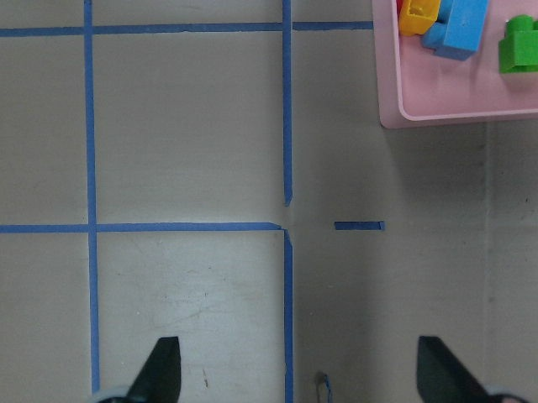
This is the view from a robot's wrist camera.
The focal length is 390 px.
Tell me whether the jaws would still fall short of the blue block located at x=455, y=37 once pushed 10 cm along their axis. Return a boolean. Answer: True
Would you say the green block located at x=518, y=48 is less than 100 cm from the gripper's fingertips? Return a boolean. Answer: True
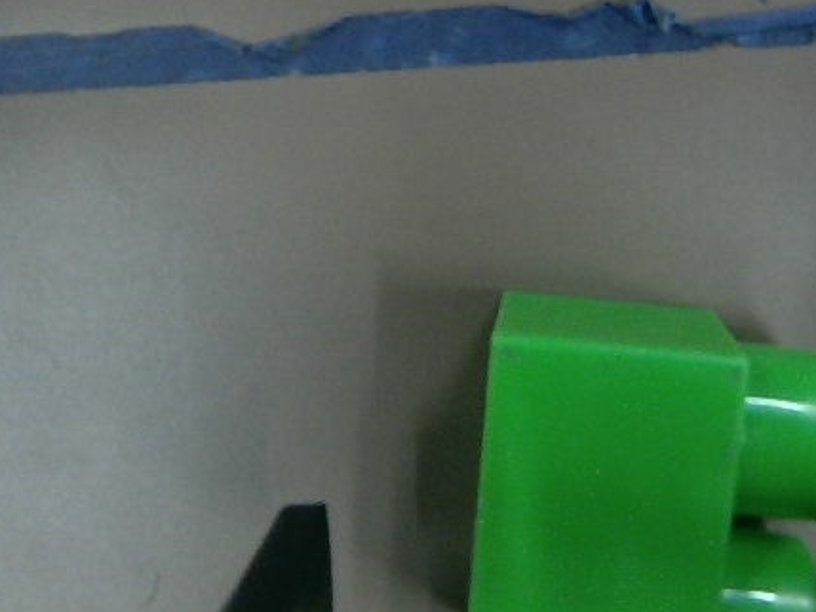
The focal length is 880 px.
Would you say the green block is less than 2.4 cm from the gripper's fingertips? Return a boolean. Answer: False
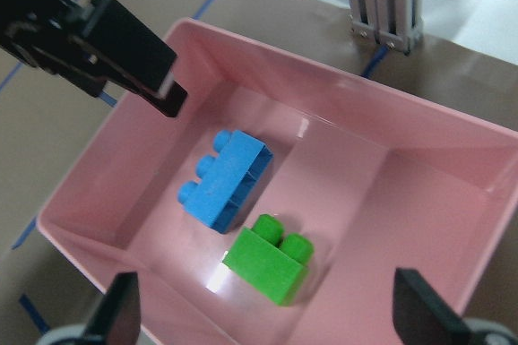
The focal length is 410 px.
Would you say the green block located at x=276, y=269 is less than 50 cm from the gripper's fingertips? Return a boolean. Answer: True
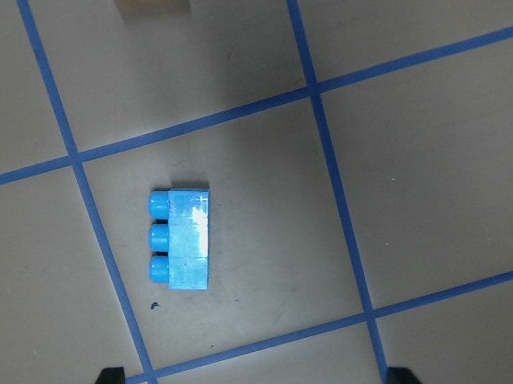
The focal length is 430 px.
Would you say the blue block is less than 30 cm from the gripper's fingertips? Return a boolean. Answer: True
